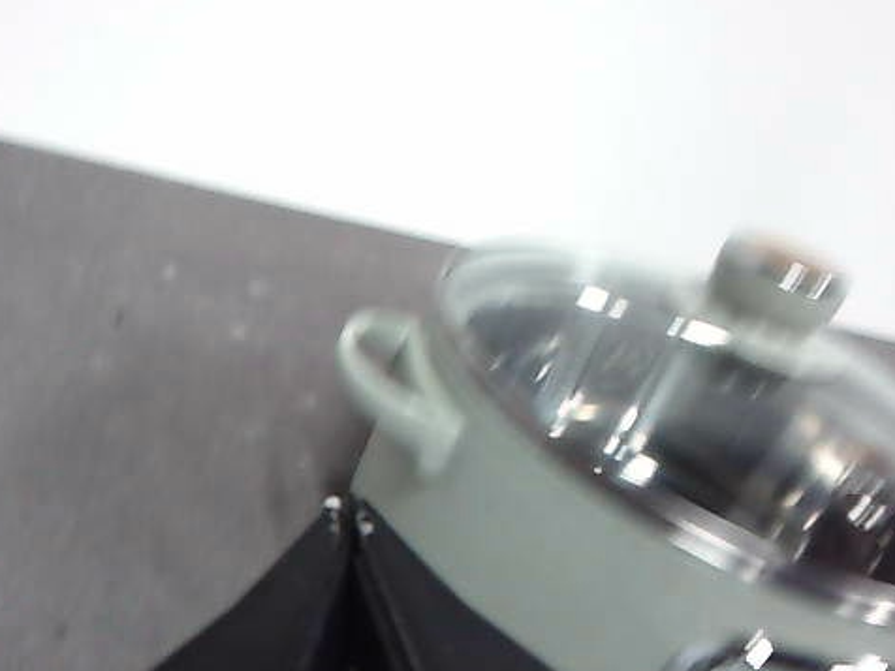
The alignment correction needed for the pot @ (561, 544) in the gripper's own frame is 6.6 cm to the right and 7.5 cm down.
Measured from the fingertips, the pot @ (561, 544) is 15.1 cm away.
